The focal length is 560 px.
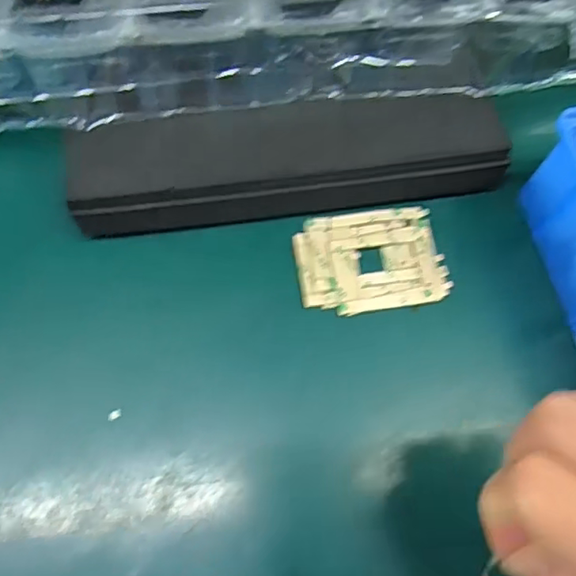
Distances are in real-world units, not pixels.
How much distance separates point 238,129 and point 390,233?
0.308ft

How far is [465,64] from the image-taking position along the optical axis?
29.9 cm

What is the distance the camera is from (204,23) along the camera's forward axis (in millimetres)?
268

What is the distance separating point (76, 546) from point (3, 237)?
152mm

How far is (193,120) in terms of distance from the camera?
281 millimetres

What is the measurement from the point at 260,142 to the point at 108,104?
0.076 metres

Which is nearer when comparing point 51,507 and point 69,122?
point 51,507

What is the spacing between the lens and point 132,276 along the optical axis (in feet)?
0.911

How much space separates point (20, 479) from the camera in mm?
249

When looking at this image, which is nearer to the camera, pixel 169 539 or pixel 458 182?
pixel 169 539

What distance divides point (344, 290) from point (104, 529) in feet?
0.503

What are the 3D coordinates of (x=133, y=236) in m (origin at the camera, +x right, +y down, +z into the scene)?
(-0.078, -0.026, 0.285)

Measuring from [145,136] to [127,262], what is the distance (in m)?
0.062

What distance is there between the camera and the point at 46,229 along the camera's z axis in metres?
0.284

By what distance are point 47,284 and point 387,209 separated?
0.579 feet

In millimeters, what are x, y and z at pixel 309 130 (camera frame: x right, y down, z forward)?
(11, -78, 280)

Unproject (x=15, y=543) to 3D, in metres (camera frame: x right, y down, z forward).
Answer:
(-0.116, 0.108, 0.239)

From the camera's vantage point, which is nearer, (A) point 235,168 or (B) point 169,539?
(B) point 169,539

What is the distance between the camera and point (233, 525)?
0.245m

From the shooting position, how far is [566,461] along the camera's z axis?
16.2cm

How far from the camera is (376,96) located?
0.287m
